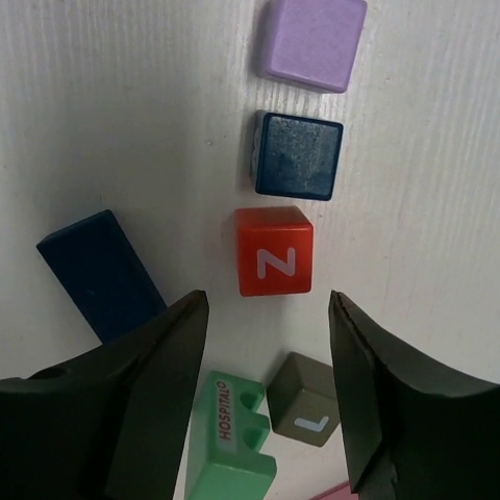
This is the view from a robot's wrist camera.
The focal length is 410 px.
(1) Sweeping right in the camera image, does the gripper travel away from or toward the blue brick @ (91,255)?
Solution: away from
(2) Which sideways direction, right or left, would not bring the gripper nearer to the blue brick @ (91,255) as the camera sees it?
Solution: right
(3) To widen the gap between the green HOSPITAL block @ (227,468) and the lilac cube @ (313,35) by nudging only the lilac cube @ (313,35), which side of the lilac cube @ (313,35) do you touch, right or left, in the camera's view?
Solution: left
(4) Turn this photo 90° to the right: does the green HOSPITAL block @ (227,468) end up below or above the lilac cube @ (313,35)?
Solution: above
